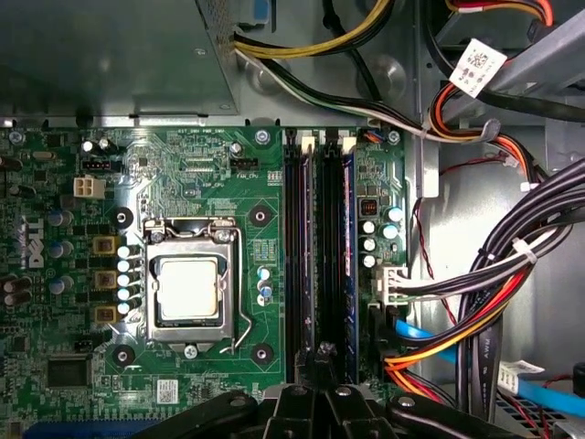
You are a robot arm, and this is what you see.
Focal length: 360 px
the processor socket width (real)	4.9 cm
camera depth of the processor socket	19.1 cm
